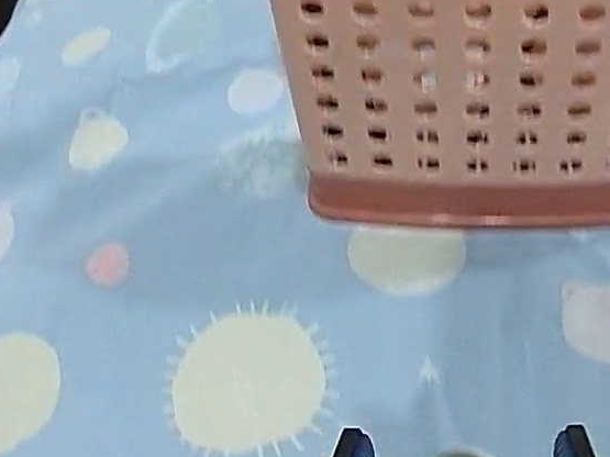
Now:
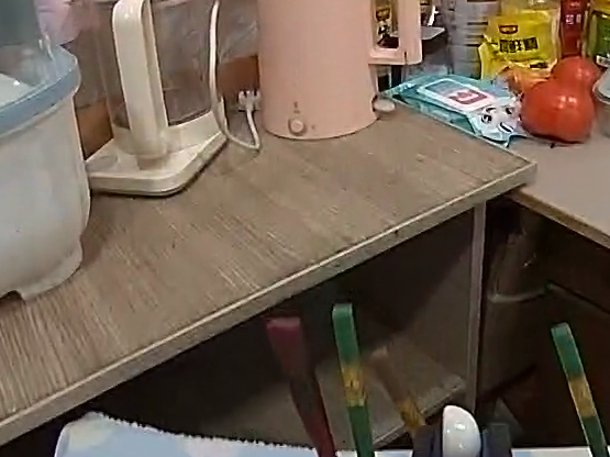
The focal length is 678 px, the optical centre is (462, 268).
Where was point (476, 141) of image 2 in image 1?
out of view
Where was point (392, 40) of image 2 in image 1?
out of view
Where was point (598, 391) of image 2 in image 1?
out of view
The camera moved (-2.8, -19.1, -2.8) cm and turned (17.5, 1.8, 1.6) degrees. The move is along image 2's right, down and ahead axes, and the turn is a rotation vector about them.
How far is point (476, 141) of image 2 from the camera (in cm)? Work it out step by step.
Match in image 1: out of view, so can't triangulate
Depth ≈ 78.3 cm
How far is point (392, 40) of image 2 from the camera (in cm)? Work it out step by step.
Match in image 1: out of view, so can't triangulate
Depth ≈ 77.8 cm
